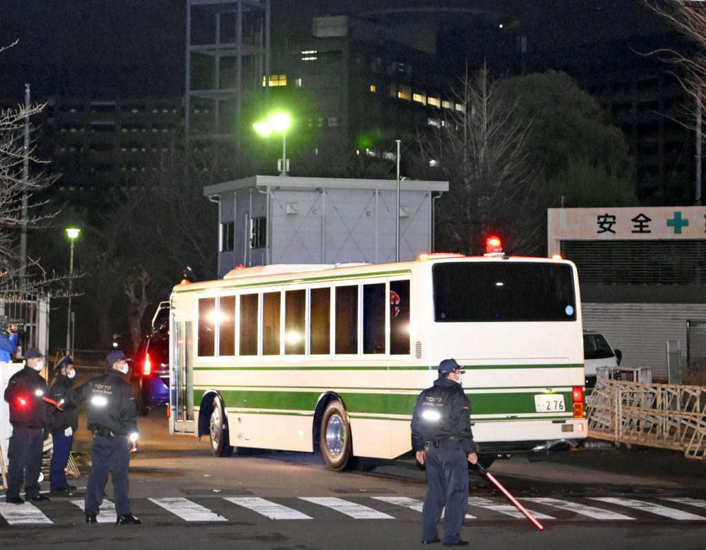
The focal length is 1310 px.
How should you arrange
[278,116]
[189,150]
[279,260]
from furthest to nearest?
[189,150], [279,260], [278,116]

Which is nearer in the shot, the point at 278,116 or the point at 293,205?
the point at 278,116

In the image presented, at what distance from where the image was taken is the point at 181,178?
70.2 metres

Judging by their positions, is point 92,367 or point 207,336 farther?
point 92,367

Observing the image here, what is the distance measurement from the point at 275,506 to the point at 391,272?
4279 mm

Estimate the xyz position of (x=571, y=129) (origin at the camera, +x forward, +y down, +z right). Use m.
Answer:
(77.25, -8.55, 12.90)

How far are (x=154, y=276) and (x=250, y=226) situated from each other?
27.8 meters

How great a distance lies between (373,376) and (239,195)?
33181 millimetres

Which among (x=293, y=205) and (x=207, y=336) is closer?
(x=207, y=336)

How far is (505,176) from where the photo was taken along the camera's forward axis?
185 feet

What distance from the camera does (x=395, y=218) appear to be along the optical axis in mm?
48406

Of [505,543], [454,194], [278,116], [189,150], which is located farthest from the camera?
[189,150]

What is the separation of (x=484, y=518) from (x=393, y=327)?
4303 mm

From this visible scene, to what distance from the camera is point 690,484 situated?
17016mm

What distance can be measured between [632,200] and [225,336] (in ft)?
155

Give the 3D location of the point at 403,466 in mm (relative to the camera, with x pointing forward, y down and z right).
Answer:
(19734, 2881, 763)

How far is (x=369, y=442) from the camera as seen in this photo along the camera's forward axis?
56.0ft

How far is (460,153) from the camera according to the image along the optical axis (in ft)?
184

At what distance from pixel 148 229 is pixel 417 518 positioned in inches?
2505

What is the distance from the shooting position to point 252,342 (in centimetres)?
2023

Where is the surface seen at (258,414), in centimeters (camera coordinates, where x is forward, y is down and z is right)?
(1986, 212, -143)

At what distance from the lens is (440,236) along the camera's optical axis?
55969mm

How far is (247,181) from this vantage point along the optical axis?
46.9 m
